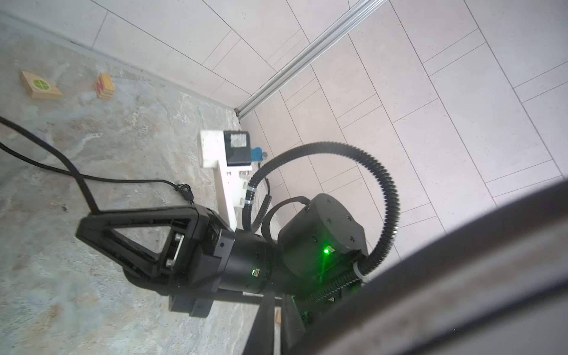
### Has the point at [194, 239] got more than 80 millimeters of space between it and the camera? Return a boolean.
true

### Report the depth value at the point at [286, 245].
It's 188 millimeters away.

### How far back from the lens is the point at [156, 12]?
It's about 391 millimeters away.

